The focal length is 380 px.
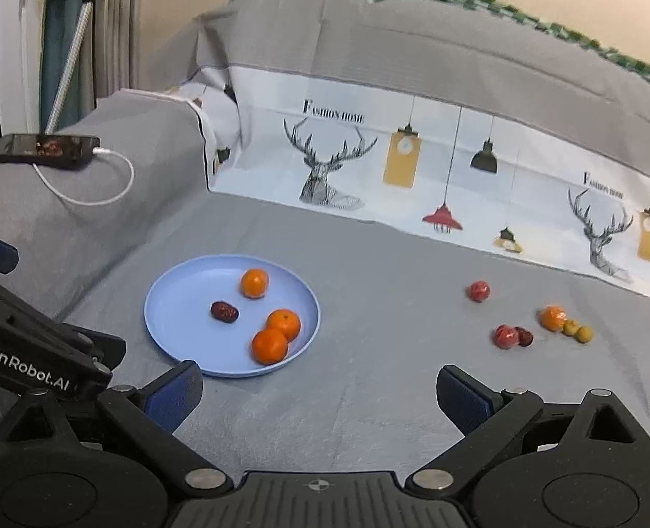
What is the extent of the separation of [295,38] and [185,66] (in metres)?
0.279

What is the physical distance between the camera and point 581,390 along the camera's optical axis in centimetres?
40.2

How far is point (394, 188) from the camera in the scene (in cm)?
75.2

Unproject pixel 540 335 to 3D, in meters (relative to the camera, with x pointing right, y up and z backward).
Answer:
(0.314, -0.101, -0.492)

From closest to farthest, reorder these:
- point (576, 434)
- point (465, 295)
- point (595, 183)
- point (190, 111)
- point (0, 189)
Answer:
point (576, 434), point (0, 189), point (465, 295), point (190, 111), point (595, 183)

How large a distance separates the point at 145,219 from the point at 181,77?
488 mm

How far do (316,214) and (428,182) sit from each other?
0.243m

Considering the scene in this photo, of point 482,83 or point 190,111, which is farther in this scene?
point 482,83

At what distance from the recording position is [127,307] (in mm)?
427

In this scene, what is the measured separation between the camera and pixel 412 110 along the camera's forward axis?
729 mm

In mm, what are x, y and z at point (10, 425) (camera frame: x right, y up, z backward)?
(-72, -36, -60)

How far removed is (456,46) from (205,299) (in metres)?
0.680

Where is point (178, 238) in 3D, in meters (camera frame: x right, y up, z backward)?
(-0.226, 0.041, -0.570)

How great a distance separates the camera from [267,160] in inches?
30.28

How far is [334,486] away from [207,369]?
33.4cm

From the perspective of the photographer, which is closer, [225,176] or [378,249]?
[378,249]

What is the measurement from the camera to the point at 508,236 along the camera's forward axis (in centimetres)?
70.3

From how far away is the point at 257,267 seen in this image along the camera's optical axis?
50.7 cm

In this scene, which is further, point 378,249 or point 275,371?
point 378,249

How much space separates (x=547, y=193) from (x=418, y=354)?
0.516 m

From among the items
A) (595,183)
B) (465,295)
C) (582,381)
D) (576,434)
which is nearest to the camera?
(576,434)

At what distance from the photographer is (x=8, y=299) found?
10.7 centimetres

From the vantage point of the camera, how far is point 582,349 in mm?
471
